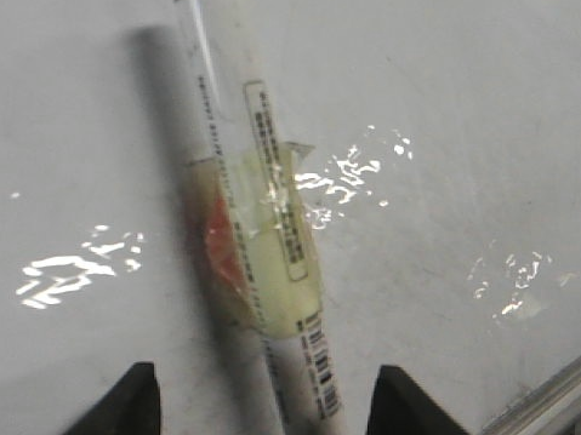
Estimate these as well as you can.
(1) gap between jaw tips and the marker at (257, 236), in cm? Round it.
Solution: 4 cm
